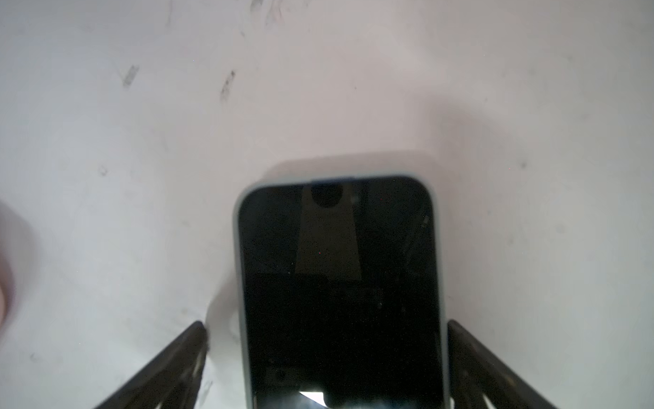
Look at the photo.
- Estimate the true distance between pixel <333, 219> and the phone at <340, 284>. Measure in inches.
- 0.9 inches.
- In this picture, how far from the camera is the phone at <340, 284>? Measure in inches.
- 3.4 inches.
- How far away does pixel <137, 87> sit from the point where this was shot? Measure in inches.
- 3.6 inches.
- Can you measure pixel <552, 129> to pixel <503, 317>? Measure in inches.
- 2.9 inches.
- please estimate depth for pixel <598, 224>
Measure in inches.
- 3.8 inches.
- What's the camera depth reading for pixel <552, 129>? Measure in inches.
- 3.7 inches.
